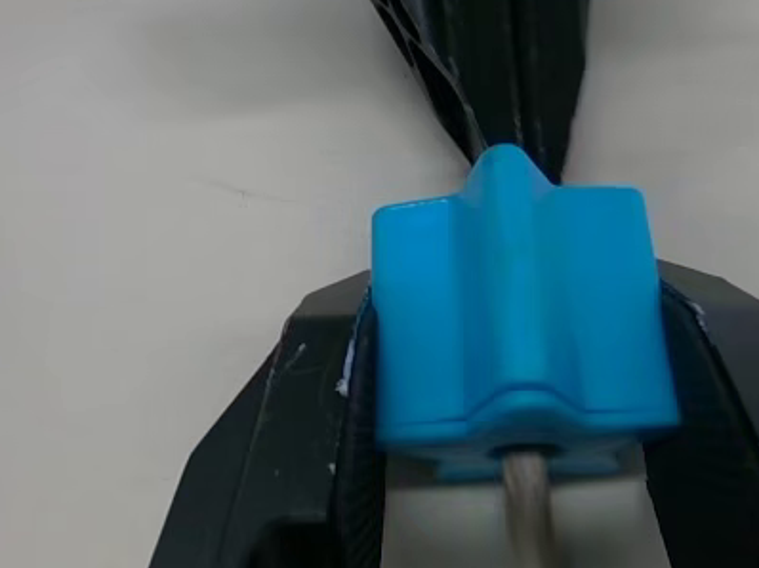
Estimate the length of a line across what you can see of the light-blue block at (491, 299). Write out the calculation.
Actual size ≈ 3.1 cm
Edge pixels: (374, 306), (658, 291)
Size in the image = √((658 - 374)² + (306 - 291)²) = 284 px
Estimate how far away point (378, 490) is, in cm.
8.1
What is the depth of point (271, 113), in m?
0.123
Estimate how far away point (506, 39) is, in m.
0.096
